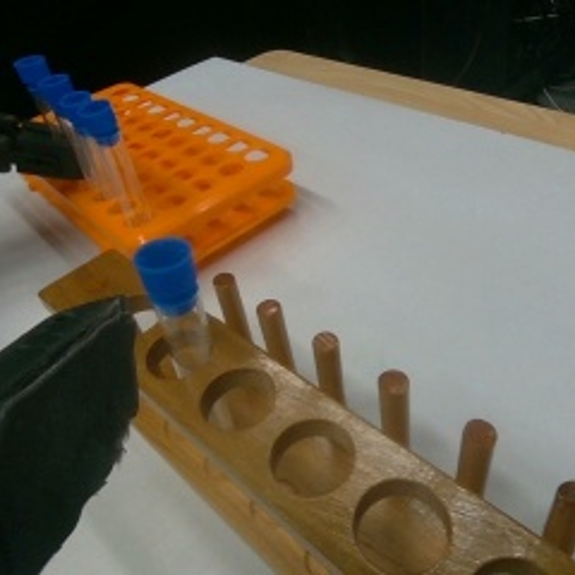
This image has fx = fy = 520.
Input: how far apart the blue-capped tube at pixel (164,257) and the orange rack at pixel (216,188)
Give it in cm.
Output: Approximately 18.4 centimetres
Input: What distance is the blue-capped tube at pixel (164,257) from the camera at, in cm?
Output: Approximately 14.9 centimetres
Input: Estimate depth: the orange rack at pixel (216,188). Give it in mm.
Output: Approximately 323 millimetres
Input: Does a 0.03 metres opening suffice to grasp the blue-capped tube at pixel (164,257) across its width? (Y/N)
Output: Y
